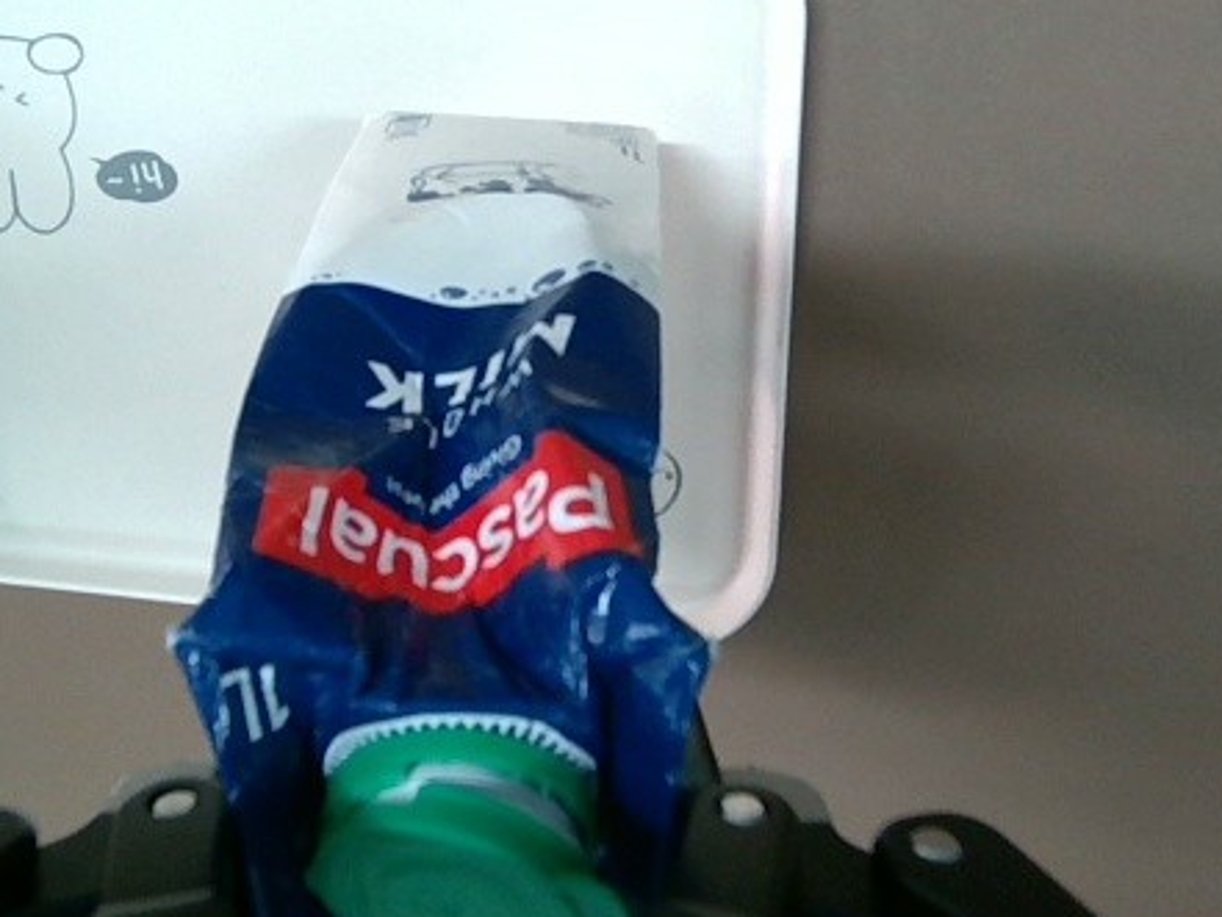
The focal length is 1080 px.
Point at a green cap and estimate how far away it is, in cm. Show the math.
Position in the image: (453, 860)
Opposite edges: (324, 822), (590, 874)
Span in pixels = √((590 − 324)² + (874 − 822)²) = 271 px
Physical span ≈ 2.7 cm
Distance from the camera = focal length × physical span / span in pixels = 1080 × 2.7 / 271 = 10.8 cm
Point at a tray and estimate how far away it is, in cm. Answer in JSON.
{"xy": [70, 270], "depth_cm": 35.3}
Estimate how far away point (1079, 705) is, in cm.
32.3
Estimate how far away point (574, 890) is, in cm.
10.4
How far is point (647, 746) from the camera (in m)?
0.109
